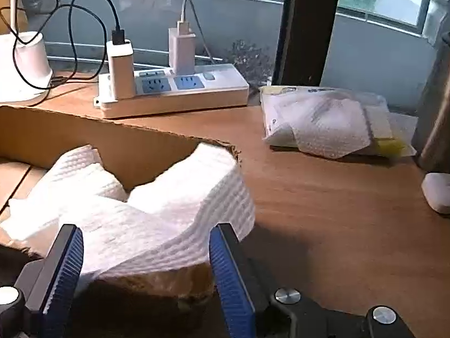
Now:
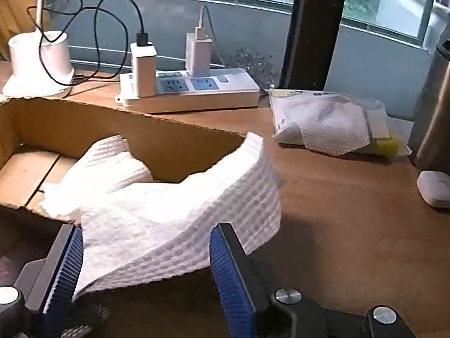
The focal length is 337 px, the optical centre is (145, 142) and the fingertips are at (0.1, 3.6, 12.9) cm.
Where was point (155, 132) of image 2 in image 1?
[127, 141]
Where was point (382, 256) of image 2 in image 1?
[383, 267]
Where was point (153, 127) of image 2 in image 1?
[125, 135]
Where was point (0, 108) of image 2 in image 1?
out of view
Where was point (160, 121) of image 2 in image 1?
[131, 129]
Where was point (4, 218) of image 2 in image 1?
out of view
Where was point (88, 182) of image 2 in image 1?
[54, 199]
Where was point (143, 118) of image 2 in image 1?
[113, 126]
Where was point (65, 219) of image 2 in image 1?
[23, 243]
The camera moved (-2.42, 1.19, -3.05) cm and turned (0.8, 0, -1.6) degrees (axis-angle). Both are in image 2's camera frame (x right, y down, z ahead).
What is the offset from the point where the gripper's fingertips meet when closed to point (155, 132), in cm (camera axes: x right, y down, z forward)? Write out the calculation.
In image 1: (127, 141)
Lens distortion: small
Corrected for the turn = (127, 141) rotated by (-0.8, 0, 1.6) degrees = (127, 145)
Shift in x = 127 - 155 = -28 px
Pixels from centre = 127 - 145 = -18 px
Depth = (focal length * move right - pixels from centre * move ahead) / shift = (337 * (-2.42) - (-18) * (-3.05)) / (-28) = (-815.54 - 54.9) / (-28) = -870.44 / (-28) = 31.1 cm
Right of the camera = (x - centre x) * depth / focal length = (155 - 145) * 31.1 / 337 = 0.9 cm
Down from the camera = (y - centre y) * depth / focal length = (132 - 142) * 31.1 / 337 = -0.9 cm
Offset = (right, down, depth) - fingertips = (0.9, -0.9, 31.1) - (0.1, 3.6, 12.9) = (0.8, -4.5, 18.2) cm
Would closing now pinch that exact spot? no
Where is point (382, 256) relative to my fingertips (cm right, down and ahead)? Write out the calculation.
In image 1: (383, 267)
Lens distortion: too large to triangulate
Depth: about 24.8 cm
Right of the camera: about 22.6 cm
Down from the camera: about 10.8 cm
Offset = (right, down, depth) - fingertips = (22.6, 10.8, 24.8) - (0.1, 3.6, 12.9) = (22.5, 7.2, 11.9) cm
Would closing now pinch that exact spot? no
